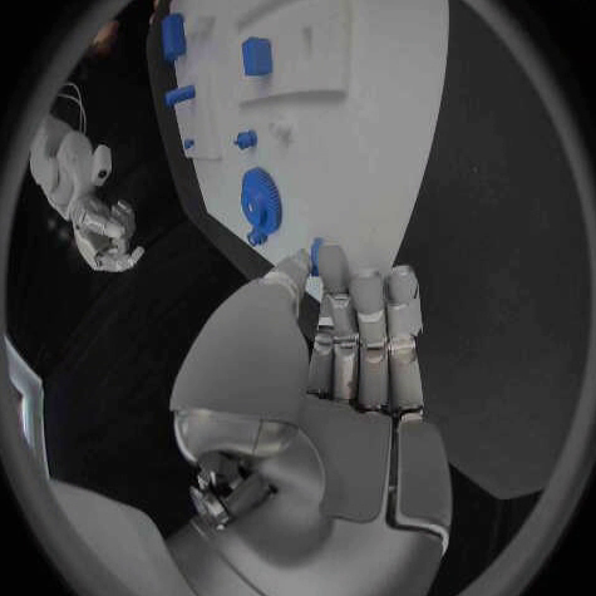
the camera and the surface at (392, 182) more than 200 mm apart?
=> No.
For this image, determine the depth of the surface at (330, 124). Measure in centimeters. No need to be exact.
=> 10
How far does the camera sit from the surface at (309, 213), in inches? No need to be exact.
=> 6
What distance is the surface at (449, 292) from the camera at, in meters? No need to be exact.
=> 0.10
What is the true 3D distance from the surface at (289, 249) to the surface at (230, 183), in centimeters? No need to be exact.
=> 12
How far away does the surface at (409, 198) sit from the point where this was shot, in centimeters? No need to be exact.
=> 9
